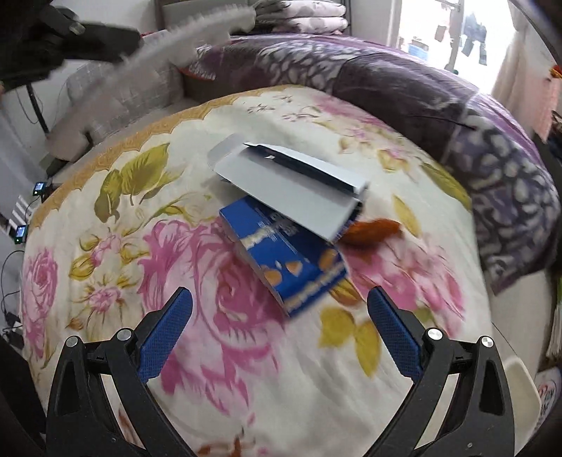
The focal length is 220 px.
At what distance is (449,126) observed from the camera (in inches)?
9.71

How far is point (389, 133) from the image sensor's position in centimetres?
28.9

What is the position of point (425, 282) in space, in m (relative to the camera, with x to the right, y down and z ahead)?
(0.126, 0.046, 0.154)

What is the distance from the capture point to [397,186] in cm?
21.3

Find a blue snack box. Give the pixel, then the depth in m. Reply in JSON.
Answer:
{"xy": [284, 256], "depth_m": 0.152}

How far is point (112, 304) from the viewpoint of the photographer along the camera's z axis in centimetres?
14.4

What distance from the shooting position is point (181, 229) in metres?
0.191

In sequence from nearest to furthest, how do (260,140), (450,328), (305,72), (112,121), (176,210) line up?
1. (450,328)
2. (176,210)
3. (260,140)
4. (305,72)
5. (112,121)

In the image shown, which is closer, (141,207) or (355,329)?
(355,329)

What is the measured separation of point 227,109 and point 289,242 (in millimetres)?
295

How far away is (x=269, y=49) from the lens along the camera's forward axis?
45.7 centimetres

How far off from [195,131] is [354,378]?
0.361 metres

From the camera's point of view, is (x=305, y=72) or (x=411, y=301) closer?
(x=411, y=301)

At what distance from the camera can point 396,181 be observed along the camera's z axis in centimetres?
21.6

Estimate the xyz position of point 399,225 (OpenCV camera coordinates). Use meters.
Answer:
(0.103, -0.004, 0.168)

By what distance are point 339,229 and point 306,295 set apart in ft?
0.165

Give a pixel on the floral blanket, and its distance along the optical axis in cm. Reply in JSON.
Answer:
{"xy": [140, 217], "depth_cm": 20.0}

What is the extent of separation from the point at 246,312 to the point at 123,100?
135.8 cm

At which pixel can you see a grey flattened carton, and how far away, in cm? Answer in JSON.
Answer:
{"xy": [291, 186], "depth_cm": 17.1}

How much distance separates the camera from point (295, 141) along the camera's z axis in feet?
0.824
